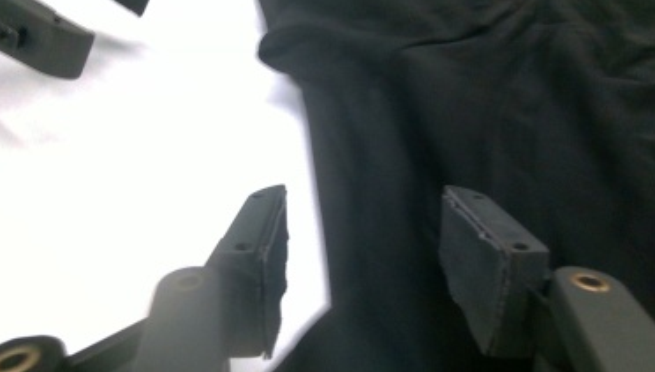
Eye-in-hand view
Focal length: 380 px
Query: Not the pixel distance, the real one: how far is pixel (73,215) from pixel (136,161)? No need to be exact.
Result: 3 centimeters.
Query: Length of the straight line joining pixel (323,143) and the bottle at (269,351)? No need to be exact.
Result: Not in view.
Query: Let me know the depth of the garment at (504,111). No need to be exact.
Result: 17 centimeters.
